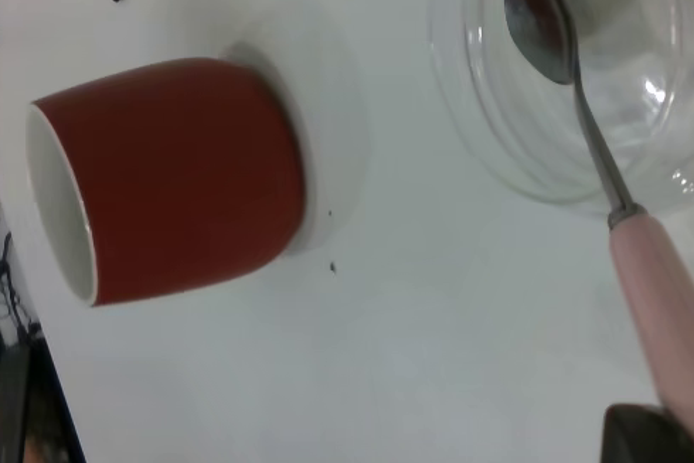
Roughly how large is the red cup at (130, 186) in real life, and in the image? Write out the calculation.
Actual span: about 11.0 cm
Endpoints: (38, 208), (296, 147)
Span in the image = sqrt((296 - 38)^2 + (208 - 147)^2) = 265 px
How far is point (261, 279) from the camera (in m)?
0.408
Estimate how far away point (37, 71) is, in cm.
63.9
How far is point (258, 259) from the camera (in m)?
0.345
